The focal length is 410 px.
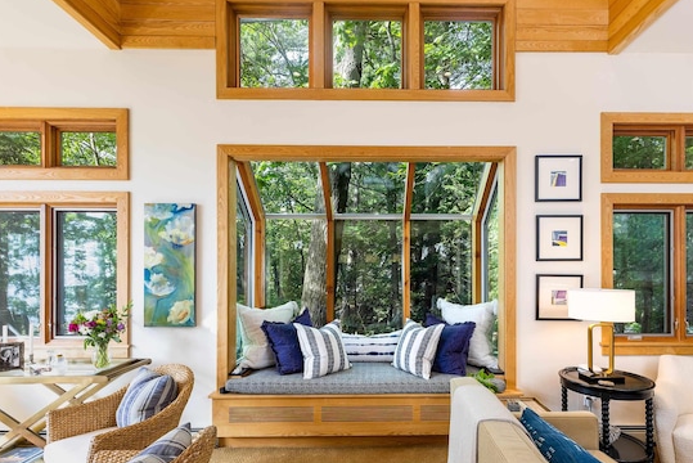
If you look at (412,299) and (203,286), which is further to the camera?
(412,299)

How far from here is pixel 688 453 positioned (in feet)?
7.63

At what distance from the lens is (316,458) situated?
2827mm

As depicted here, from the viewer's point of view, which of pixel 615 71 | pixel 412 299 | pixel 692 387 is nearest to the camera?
pixel 692 387

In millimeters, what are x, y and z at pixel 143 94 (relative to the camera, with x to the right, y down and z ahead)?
(-1551, -1045, 3249)

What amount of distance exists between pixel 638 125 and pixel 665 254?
41.4 inches

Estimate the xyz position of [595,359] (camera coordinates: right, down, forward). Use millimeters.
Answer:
(1949, 1000, 3090)

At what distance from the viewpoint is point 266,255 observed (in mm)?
4170

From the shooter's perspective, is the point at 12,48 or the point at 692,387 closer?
the point at 692,387

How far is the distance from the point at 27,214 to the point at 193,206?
1343 mm

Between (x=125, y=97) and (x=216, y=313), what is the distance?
1796 mm

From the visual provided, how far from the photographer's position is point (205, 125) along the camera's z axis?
10.6ft

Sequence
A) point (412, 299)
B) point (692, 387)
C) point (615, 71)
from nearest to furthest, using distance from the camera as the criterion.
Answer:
point (692, 387) < point (615, 71) < point (412, 299)

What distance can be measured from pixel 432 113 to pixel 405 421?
231 centimetres

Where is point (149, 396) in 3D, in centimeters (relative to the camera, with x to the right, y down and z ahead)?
(-107, 90, 225)

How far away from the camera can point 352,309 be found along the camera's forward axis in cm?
408

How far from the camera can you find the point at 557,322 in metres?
3.09

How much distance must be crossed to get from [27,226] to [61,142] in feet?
2.35

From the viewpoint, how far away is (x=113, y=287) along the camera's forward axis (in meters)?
3.29

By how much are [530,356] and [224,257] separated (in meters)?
2.48

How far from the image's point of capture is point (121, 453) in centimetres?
181

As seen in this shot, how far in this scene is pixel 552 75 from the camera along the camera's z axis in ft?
10.4
